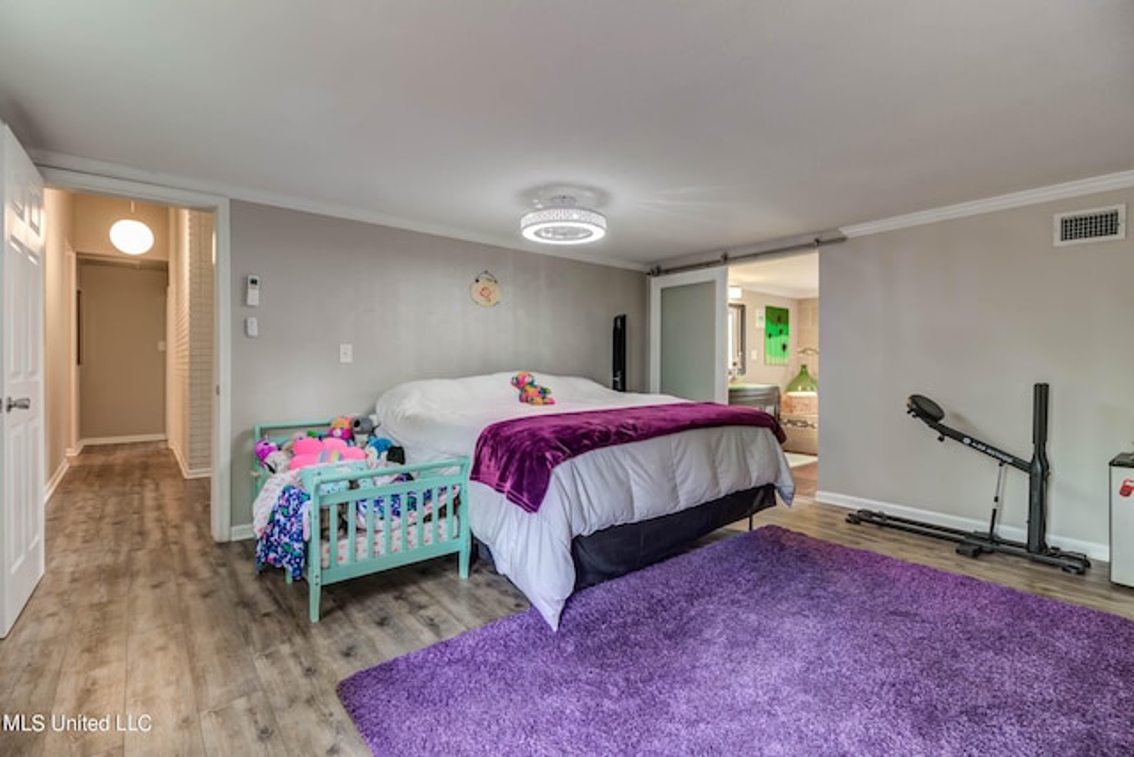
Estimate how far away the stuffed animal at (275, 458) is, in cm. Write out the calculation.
Edges: (254, 455), (291, 455)
True size ≈ 21.2 cm
Size in pixels = 291 − 254 = 37 px
Focal length ≈ 530 px
Depth = focal length × true size ÷ size in pixels = 530 × 21.2 ÷ 37 = 303.7 cm
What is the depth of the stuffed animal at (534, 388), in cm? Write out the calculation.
Edges: (515, 373), (553, 403)
True size ≈ 36.0 cm
Size in pixels = √((553 − 515)² + (403 − 373)²) = 48 px
Depth = focal length × true size ÷ size in pixels = 530 × 36.0 ÷ 48 = 397.5 cm
